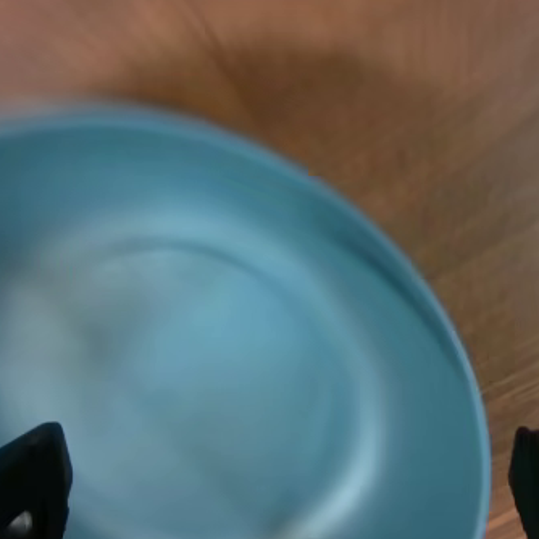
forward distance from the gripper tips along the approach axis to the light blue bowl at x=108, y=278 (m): 0.09
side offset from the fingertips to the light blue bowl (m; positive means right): -0.07
